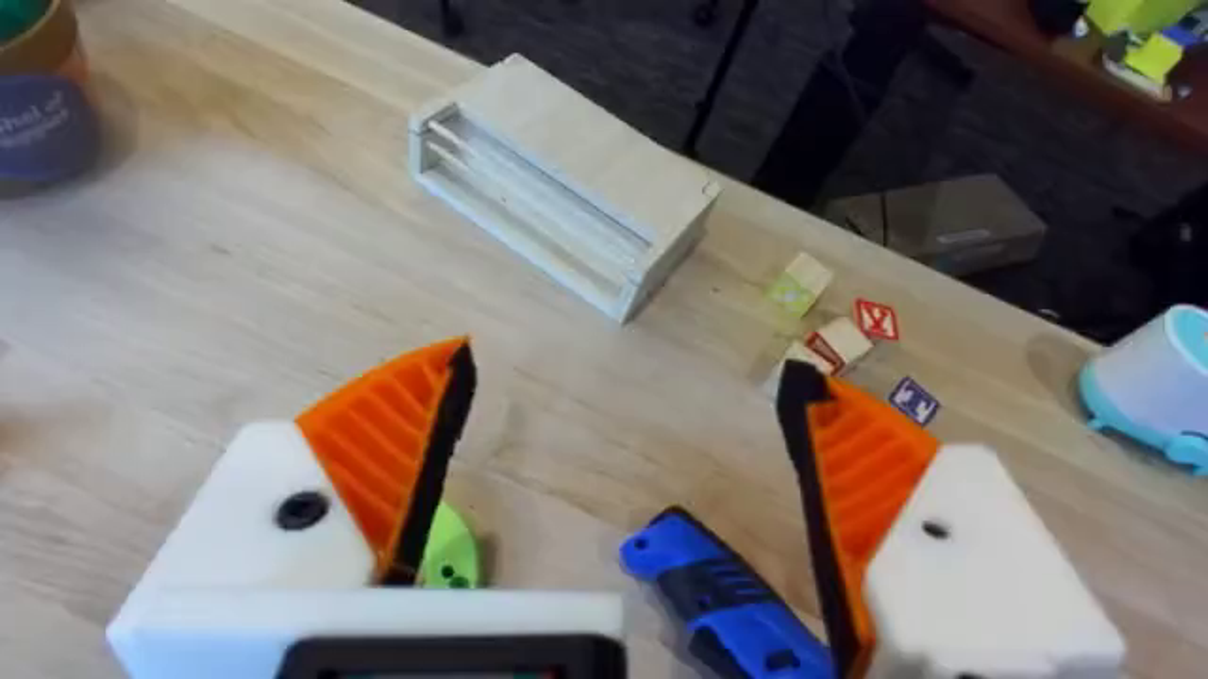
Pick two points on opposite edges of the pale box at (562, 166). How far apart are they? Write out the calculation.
Real size ≈ 12.1 cm
Endpoints: (508, 248), (601, 108)
Size in pixels = sqrt((601 - 508)^2 + (248 - 108)^2) = 168 px
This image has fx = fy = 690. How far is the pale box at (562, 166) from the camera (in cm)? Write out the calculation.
Distance from the camera = focal length * real size / size in pixels = 690 * 12.1 / 168 = 49.7 cm
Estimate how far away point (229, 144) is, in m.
0.462
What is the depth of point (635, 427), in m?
0.419
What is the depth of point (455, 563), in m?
0.331
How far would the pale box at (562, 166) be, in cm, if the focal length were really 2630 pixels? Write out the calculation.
Distance from the camera = focal length * real size / size in pixels = 2630 * 12.1 / 168 = 189.4 cm
